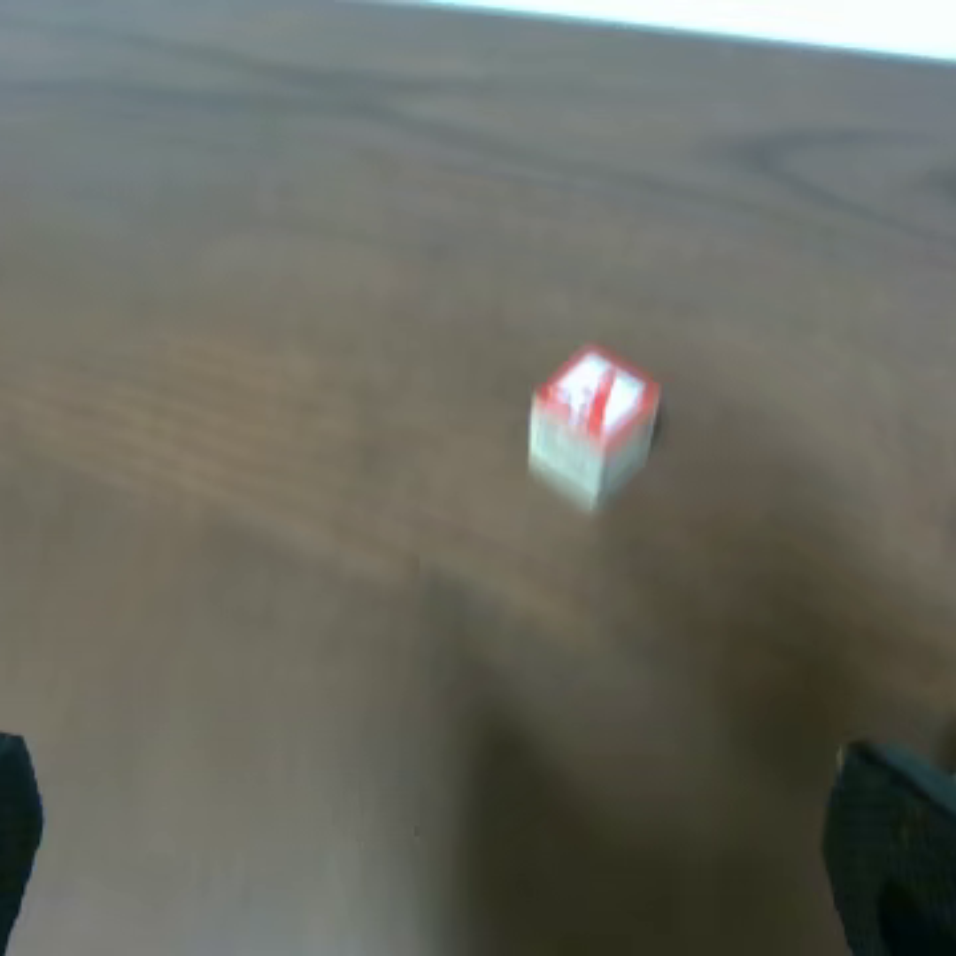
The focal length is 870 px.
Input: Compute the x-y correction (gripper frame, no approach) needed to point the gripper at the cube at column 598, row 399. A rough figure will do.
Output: 5 centimetres right and 2 centimetres down
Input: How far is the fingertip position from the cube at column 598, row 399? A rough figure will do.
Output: 19 centimetres
